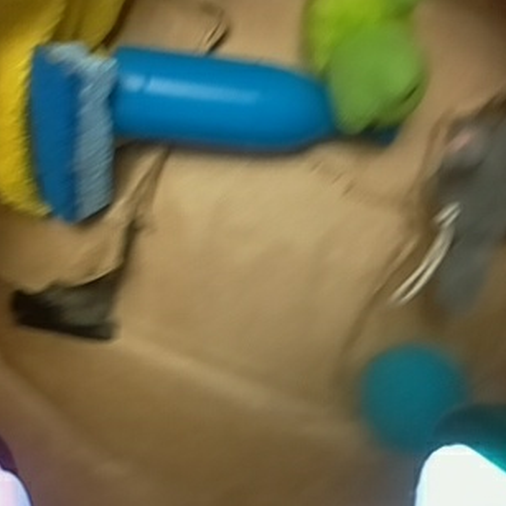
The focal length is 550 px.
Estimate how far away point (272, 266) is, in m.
0.229
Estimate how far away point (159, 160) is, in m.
0.224
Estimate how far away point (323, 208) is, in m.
0.224
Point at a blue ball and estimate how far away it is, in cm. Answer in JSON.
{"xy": [412, 393], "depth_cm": 19.2}
